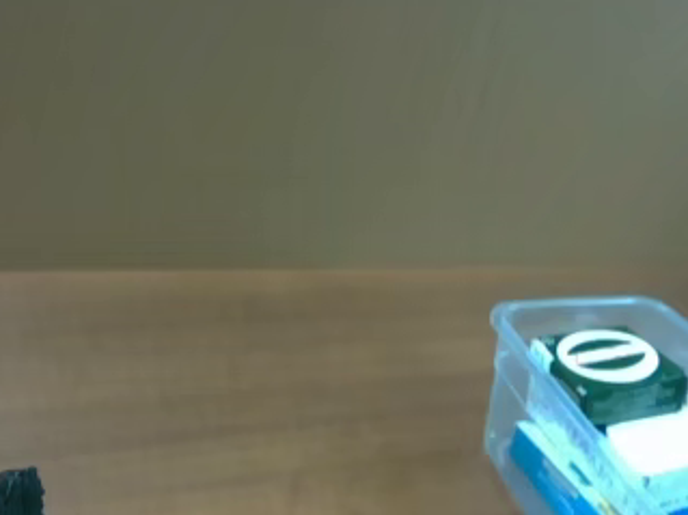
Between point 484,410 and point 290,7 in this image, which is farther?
point 290,7

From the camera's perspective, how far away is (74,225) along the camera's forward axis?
618 mm

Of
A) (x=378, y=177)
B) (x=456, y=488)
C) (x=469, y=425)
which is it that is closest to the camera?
(x=456, y=488)

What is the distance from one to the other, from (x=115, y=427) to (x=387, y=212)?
321mm

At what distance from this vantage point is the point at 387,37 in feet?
1.934

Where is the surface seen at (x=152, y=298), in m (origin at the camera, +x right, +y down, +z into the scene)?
(-0.162, 0.035, 0.606)

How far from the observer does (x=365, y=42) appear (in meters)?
0.588

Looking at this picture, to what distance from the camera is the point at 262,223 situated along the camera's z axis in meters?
0.650

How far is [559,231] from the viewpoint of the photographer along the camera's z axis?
0.717 meters

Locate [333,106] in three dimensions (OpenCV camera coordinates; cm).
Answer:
(-0.8, -13.1, 61.0)

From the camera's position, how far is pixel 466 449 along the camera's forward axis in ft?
1.513

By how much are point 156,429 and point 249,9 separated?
32.7 cm

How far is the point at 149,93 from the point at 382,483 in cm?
35.9

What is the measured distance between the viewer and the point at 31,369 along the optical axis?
50.7 centimetres

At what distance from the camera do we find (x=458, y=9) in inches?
23.17

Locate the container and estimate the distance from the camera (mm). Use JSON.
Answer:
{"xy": [510, 380], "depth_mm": 415}

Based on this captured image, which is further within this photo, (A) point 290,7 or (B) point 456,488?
(A) point 290,7

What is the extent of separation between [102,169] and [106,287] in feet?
0.336
